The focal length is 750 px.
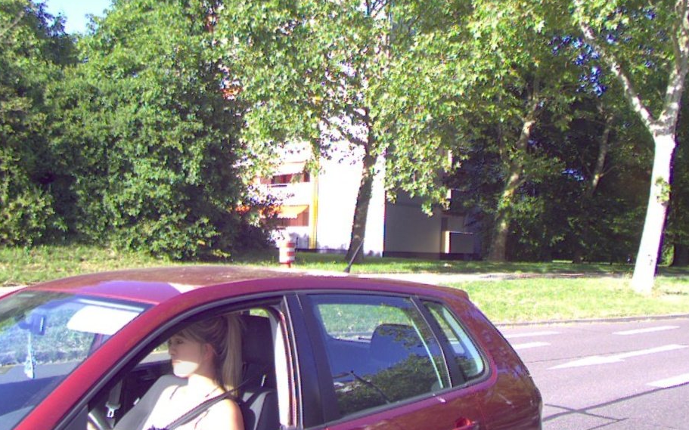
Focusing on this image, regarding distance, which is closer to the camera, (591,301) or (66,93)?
(591,301)

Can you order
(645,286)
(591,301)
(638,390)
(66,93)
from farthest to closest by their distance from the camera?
1. (645,286)
2. (66,93)
3. (591,301)
4. (638,390)

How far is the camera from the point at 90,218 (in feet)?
68.7

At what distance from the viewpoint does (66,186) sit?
21517 millimetres

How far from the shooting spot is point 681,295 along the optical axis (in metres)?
23.4

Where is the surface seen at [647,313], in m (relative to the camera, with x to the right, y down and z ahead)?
(7.38, 2.41, 20.07)

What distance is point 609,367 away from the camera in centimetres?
1091

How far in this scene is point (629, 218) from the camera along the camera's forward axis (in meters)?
43.7

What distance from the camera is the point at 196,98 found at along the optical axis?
2319 centimetres

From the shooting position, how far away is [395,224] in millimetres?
46761

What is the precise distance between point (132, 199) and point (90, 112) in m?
2.98

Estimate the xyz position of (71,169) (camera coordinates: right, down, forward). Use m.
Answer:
(-7.99, -1.31, 21.10)

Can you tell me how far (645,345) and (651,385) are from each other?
14.4 feet

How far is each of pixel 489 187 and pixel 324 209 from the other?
10.3 m

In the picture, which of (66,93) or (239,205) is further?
(239,205)

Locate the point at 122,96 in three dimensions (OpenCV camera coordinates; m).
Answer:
(-6.88, -3.57, 22.66)

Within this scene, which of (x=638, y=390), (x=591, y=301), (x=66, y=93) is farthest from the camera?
(x=66, y=93)

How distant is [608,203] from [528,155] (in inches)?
341

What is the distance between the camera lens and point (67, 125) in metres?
21.1

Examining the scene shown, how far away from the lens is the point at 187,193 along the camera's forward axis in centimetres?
2198

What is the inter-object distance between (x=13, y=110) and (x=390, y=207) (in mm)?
28104

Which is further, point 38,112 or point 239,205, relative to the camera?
point 239,205

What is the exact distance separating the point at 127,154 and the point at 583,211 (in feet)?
88.9
